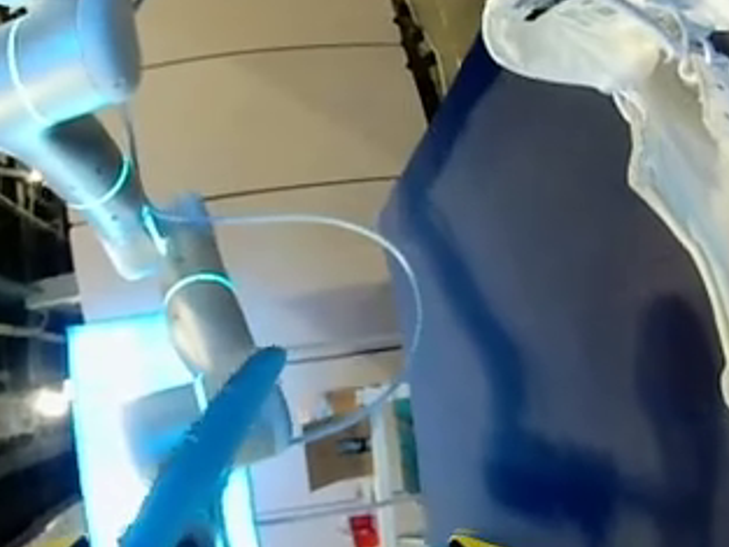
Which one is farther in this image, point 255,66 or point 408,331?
point 255,66

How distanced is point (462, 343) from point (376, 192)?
169.4cm

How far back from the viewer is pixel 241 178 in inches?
87.25

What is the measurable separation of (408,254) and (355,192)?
1432 mm

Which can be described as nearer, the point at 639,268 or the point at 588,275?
the point at 639,268

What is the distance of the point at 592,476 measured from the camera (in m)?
0.410

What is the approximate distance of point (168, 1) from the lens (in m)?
2.302

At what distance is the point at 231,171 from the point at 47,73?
1.932 m

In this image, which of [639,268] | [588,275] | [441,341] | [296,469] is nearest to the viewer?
[639,268]

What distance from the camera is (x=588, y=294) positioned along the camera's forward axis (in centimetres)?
41.9

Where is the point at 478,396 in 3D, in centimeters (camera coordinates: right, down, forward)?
(16.8, 17.1, 68.3)

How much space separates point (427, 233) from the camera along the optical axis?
823mm

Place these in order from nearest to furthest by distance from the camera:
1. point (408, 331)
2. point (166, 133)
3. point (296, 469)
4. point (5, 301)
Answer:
point (408, 331), point (296, 469), point (166, 133), point (5, 301)

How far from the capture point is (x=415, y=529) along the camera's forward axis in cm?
181.3

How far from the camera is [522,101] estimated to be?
47.4cm

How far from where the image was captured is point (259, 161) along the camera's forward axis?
225.0 cm

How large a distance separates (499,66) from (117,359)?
162.5 centimetres

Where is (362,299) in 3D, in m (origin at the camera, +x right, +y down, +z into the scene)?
(-0.010, 0.116, 2.252)

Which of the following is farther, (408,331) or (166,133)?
(166,133)

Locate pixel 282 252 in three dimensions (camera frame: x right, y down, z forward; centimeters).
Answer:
(-36.4, -9.7, 220.4)

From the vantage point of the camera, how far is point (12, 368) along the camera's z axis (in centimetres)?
521.7

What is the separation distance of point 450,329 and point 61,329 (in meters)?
7.061

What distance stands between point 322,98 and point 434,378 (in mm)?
1879
